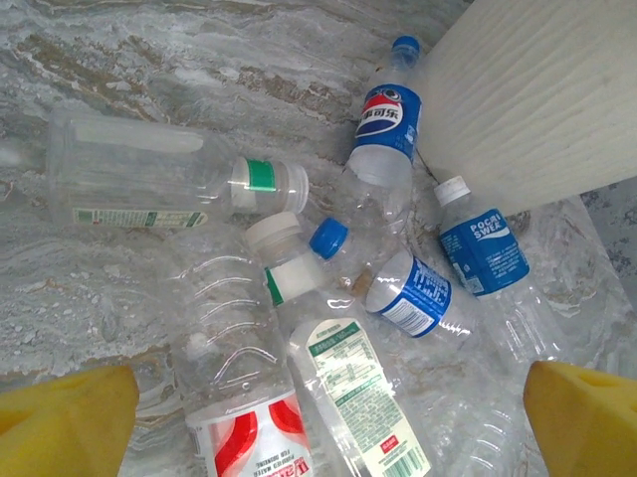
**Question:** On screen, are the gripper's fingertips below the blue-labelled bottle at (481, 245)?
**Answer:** yes

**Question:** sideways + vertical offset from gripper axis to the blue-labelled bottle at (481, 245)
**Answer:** 14.0 cm to the right; 8.8 cm down

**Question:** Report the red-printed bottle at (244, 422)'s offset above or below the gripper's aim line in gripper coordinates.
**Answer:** 10.4 cm down

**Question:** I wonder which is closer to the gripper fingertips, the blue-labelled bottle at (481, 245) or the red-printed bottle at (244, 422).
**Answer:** the red-printed bottle

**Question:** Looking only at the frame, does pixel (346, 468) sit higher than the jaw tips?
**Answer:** no

